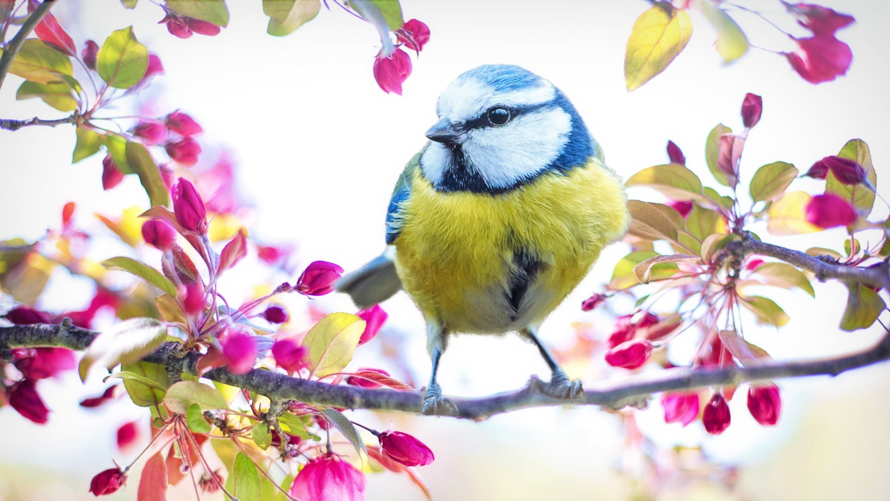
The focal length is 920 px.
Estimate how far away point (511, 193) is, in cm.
21.4
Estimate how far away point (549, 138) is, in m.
0.222
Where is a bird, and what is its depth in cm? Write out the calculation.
Position in the image: (495, 216)
Opposite edges: (425, 412), (545, 80)
Size in the image = sqrt((545 - 425)**2 + (412 - 80)**2) = 353 px
Physical size ~ 8.3 cm
Depth = focal length * physical size / size in the image = 920 * 8.3 / 353 = 21.6 cm
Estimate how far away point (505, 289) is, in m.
0.215
